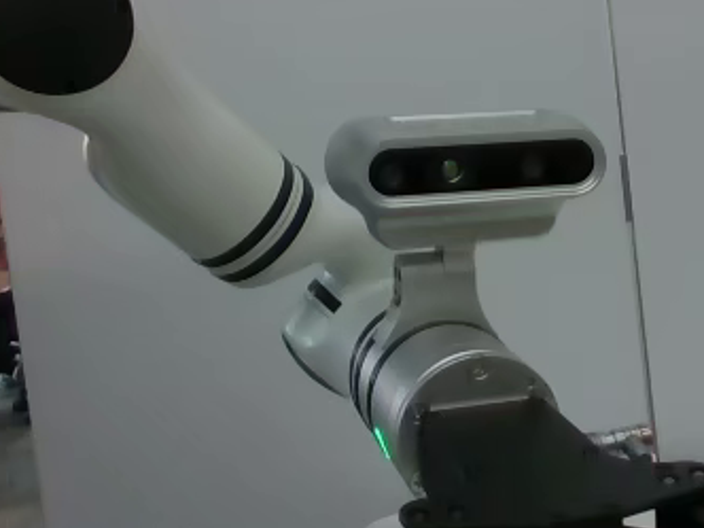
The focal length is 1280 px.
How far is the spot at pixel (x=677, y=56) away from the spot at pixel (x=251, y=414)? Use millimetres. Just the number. 361
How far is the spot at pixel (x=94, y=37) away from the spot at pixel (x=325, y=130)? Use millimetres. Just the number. 393
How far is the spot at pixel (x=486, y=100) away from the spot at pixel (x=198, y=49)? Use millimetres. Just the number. 188
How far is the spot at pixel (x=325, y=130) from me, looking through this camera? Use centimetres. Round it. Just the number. 84
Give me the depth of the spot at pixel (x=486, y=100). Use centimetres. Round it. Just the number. 82
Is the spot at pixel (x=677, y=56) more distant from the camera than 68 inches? No.
